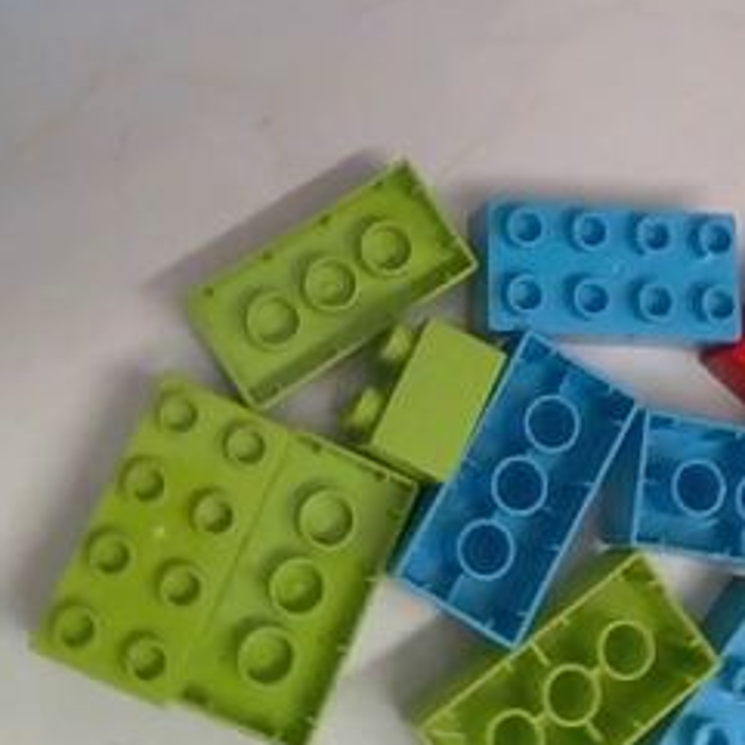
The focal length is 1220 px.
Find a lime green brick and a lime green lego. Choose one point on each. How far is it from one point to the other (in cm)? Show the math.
Lime green brick: at (335, 511), depth: about 27.5 cm
Lime green lego: at (295, 310), depth: about 28.1 cm
Offset across the image: about 4.6 cm
Depth offset = 28.1 - 27.5 = 0.6 cm
Total distance = sqrt(offset across the image^2 + depth offset^2) = sqrt(4.6^2 + 0.6^2) = 4.6 cm
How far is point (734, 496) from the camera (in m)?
0.280
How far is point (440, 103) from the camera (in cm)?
31.1
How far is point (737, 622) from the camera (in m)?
0.278
